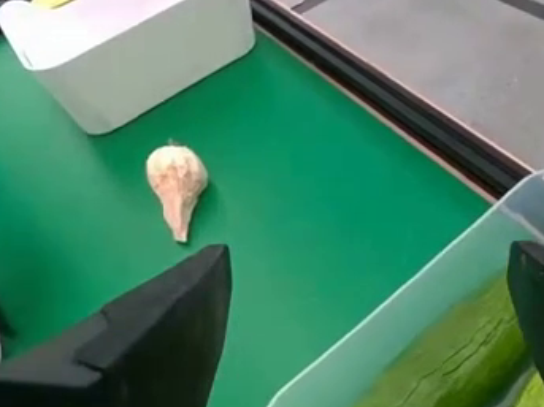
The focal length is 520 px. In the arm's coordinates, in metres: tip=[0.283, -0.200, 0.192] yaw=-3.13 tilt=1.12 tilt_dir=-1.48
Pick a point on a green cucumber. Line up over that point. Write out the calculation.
Green cucumber: at (419, 384)
Spot straight below the gripper: below the image
Error right in the image ≈ 0.014 m
Error up in the image ≈ 0.030 m
Image right, in the arm's axes = (cos(yaw), sin(yaw)) = (cos(-3.13), sin(-3.13)) = (-1.000, -0.012)
Image up, in the arm's axes = (-sin(yaw), cos(yaw)) = (0.012, -1.000)
Move = error right × image right + error up × image up = 0.014 × (-1.000, -0.012) + 0.030 × (0.012, -1.000) = (-0.014, -0.030) m
Goal = tip + move = (0.283, -0.200) + (-0.014, -0.030) = (0.269, -0.230) m
Length of the move = √((-0.014)² + (-0.030)²) = 0.033 m
Lined up already (within 0.02 m)? 0.033 ≥ 0.02, so no
